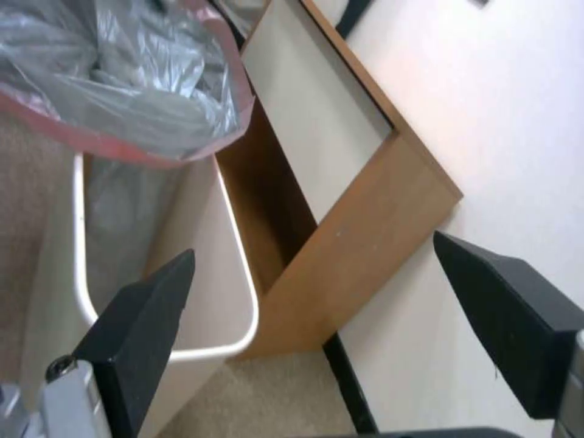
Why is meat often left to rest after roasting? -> Resting lets the juices settle so that less is lost when the meat is cut.
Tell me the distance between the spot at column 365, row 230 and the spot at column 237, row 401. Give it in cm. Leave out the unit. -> 32.8
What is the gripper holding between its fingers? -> Nothing
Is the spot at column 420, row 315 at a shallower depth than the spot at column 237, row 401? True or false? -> false
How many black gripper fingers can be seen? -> Two
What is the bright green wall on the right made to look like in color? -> It's not green; it's white.
